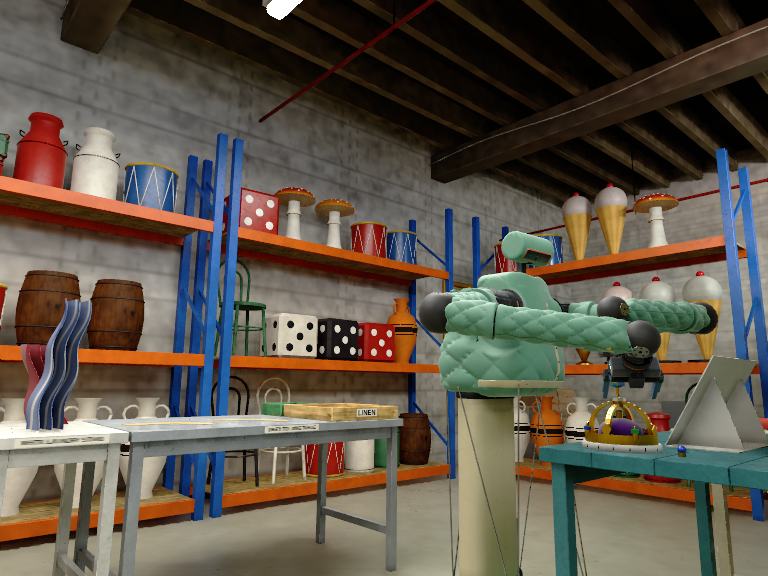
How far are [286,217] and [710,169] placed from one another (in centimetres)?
625.0

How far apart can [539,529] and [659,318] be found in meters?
2.681

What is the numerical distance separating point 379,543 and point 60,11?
471.6 cm

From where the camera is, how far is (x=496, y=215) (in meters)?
8.041

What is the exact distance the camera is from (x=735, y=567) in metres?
3.032

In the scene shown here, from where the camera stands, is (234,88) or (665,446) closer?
(665,446)

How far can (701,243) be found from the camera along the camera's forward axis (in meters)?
4.639

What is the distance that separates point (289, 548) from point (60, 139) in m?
3.507

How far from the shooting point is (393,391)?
6243 millimetres

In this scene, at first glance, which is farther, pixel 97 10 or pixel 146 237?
pixel 146 237

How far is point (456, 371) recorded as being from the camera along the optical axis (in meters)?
2.108

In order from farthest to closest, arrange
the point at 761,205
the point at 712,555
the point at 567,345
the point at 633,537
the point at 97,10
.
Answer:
the point at 761,205 > the point at 97,10 > the point at 633,537 > the point at 712,555 > the point at 567,345

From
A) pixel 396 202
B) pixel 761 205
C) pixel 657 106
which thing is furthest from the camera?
pixel 761 205

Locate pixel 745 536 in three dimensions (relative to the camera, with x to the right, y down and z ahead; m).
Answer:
(2.452, 1.686, 3.664)

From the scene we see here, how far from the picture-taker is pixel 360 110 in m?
6.007

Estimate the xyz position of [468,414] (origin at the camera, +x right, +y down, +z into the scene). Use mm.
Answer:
(331, 495, 2115)

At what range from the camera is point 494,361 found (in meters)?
2.016

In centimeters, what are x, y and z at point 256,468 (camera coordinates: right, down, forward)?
(-104.7, 148.2, 443.5)

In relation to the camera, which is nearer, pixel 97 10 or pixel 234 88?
pixel 97 10

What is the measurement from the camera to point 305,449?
16.426 ft

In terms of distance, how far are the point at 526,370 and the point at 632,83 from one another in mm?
4393

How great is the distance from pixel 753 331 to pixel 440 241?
4.339 m

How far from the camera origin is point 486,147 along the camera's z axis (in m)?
6.480
